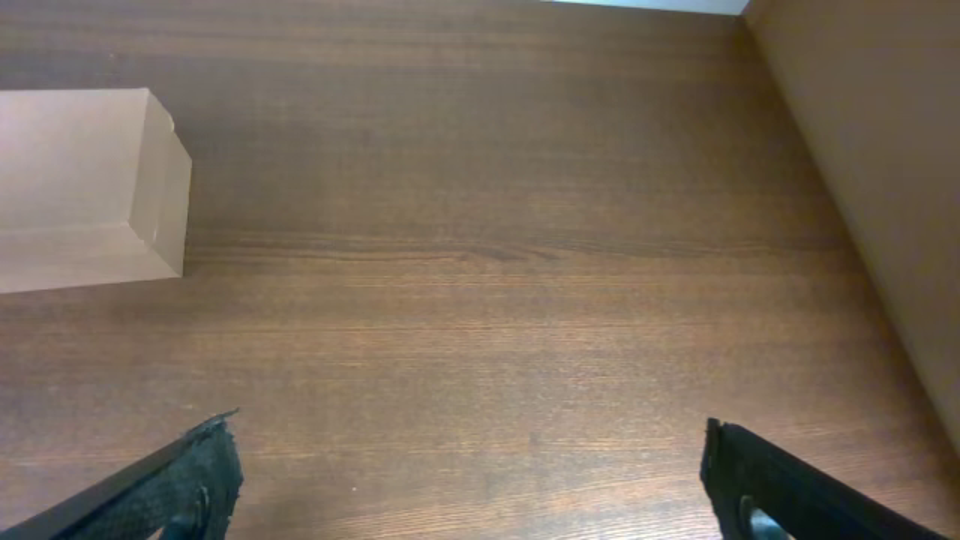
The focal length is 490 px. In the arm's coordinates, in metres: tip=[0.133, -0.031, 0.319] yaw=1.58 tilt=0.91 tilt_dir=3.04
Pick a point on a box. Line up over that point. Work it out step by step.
Box: pixel (95, 159)
Going straight down, the gripper lands at: (418, 497)
Gap right in the picture ≈ -0.260 m
Gap up in the picture ≈ 0.225 m
Picture right, in the arm's axes = (cos(yaw), sin(yaw)) = (cos(1.58), sin(1.58)) = (-0.009, 1.000)
Picture up, in the arm's axes = (-sin(yaw), cos(yaw)) = (-1.000, -0.009)
Move = gap right × picture right + gap up × picture up = -0.260 × (-0.009, 1.000) + 0.225 × (-1.000, -0.009) = (-0.223, -0.262) m
New position = tip + move = (0.133, -0.031) + (-0.223, -0.262) = (-0.090, -0.293) m
Distance to move = √((-0.223)² + (-0.262)²) = 0.344 m
Already lined up (within 0.02 m)? 0.344 ≥ 0.02, so no
